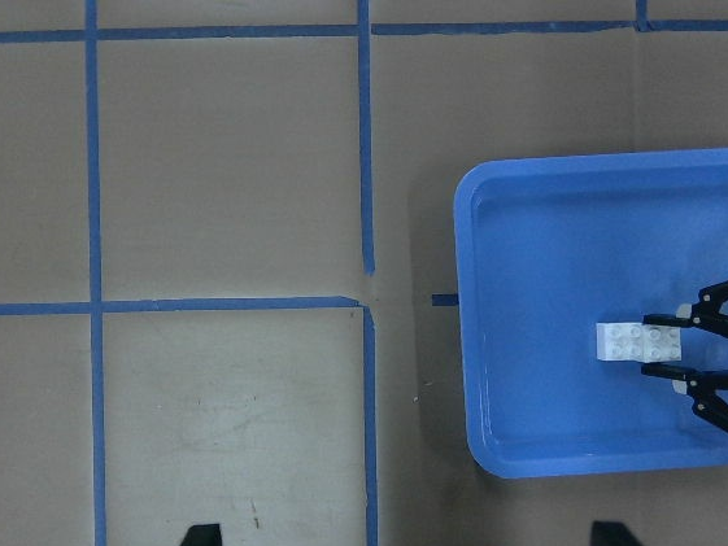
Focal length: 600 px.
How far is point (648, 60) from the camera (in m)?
0.535
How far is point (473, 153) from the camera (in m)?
0.534
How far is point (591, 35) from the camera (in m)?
0.534
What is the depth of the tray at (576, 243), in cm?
50.2
